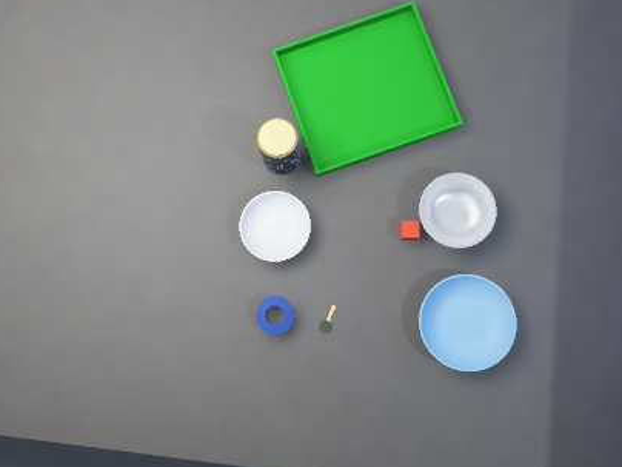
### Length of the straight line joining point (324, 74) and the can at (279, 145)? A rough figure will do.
22 centimetres

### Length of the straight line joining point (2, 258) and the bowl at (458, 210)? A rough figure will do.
81 centimetres

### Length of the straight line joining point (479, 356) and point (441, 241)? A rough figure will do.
20 centimetres

